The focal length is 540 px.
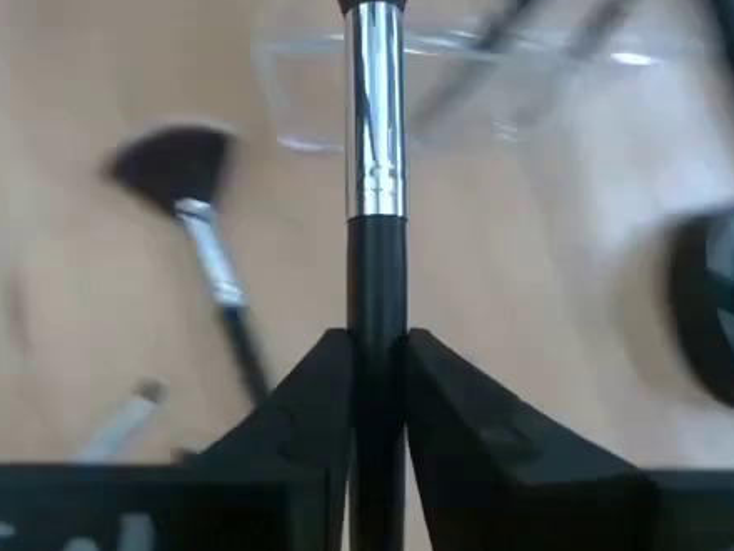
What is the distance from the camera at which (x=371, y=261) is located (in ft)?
0.322

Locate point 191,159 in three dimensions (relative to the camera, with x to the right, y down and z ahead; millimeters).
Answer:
(-68, -44, 203)

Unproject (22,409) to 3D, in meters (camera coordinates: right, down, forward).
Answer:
(-0.105, 0.041, 0.157)

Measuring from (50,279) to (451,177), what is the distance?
0.183 metres

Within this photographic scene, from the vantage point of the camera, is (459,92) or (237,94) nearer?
(237,94)

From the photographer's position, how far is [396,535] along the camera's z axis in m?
0.096

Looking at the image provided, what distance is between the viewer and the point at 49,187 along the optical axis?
17.5cm

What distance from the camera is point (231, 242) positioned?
20.4 cm

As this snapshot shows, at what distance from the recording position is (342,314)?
0.725 feet

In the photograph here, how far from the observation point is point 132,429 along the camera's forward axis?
0.563 ft

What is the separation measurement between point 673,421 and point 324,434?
0.309 metres

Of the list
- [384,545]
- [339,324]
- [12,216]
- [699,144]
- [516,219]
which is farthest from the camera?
[699,144]

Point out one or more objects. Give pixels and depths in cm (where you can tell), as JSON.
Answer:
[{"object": "clear cup", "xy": [466, 49]}, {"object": "fan brush", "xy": [179, 171], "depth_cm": 20.0}]

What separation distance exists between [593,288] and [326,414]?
0.880ft

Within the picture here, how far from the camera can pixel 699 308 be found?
30.8cm

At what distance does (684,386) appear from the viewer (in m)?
0.325

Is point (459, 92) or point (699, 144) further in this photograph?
point (699, 144)

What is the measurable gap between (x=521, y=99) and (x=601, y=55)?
9.8cm
